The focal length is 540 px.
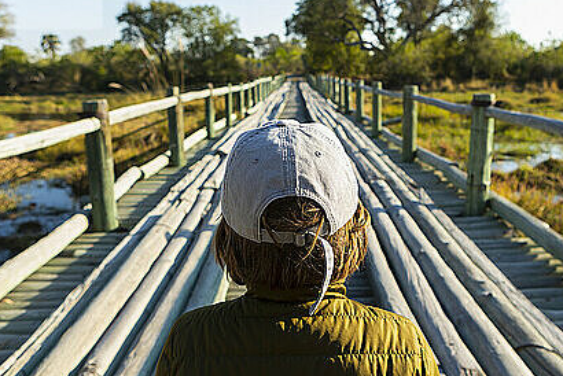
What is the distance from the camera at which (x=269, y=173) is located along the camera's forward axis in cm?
99

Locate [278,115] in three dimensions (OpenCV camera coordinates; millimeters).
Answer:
(-78, -1791, 13552)

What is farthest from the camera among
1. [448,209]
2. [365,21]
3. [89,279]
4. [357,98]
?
[365,21]

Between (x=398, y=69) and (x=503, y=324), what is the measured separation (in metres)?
35.2

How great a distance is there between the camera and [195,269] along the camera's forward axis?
303cm

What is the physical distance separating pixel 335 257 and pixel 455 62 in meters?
42.0

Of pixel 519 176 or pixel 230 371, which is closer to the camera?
pixel 230 371

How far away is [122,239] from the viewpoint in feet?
12.5

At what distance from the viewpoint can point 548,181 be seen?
9.23 meters

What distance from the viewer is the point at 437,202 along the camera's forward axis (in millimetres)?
4965

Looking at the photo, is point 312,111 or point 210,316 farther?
point 312,111

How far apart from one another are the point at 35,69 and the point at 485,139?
53.5 metres

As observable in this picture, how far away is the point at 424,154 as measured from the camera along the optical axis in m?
6.65

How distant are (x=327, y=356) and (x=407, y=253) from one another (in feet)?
7.58

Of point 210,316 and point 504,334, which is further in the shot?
point 504,334

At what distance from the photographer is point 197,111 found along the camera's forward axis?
64.4 ft

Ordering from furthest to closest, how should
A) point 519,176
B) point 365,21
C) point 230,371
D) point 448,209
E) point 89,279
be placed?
point 365,21
point 519,176
point 448,209
point 89,279
point 230,371

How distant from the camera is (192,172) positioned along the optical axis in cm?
553

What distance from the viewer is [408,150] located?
7.17 meters

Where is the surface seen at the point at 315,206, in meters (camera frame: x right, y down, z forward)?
(0.06, 0.04, 1.02)

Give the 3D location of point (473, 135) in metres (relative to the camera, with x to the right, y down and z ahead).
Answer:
(1.66, -0.46, 4.62)

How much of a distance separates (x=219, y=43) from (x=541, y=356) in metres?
48.1

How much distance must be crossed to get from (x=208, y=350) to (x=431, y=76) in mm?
38842
